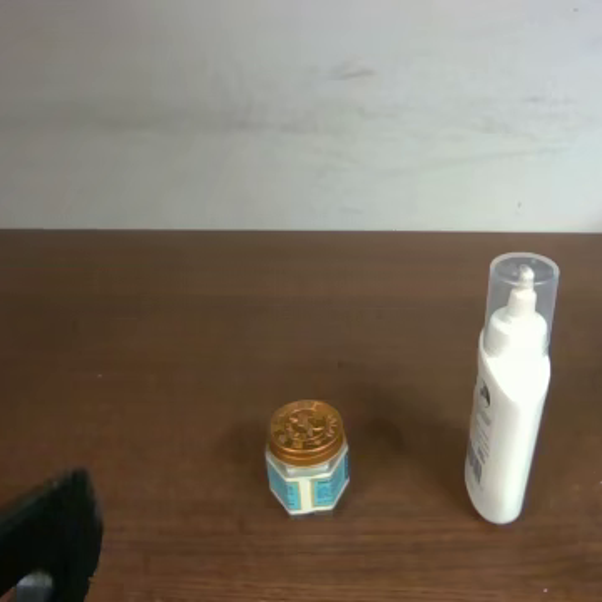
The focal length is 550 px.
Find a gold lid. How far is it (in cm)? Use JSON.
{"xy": [306, 435], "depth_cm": 27.4}
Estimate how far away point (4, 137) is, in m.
0.599
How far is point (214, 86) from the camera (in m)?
0.561
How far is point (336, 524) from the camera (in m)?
0.288
